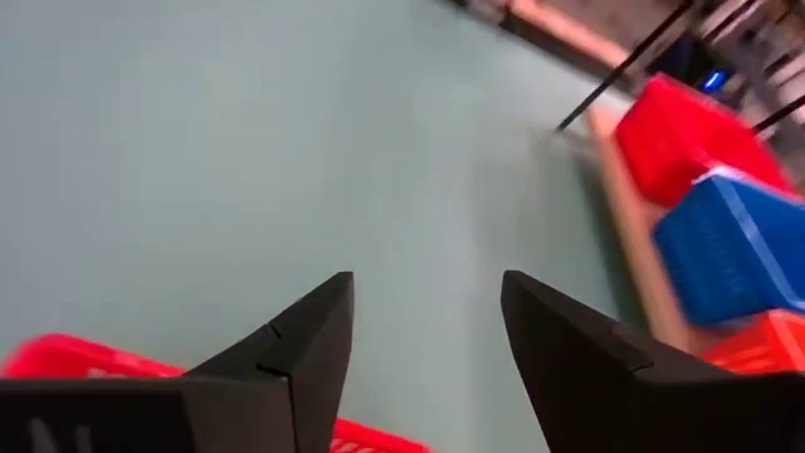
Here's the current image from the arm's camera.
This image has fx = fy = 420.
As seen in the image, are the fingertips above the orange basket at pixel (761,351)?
yes
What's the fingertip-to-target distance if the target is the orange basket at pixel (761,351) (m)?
0.257 metres
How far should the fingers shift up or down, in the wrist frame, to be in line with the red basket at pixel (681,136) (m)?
0.003 metres up
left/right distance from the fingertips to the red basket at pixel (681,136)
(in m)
0.221 metres right
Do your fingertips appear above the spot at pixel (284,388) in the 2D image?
yes
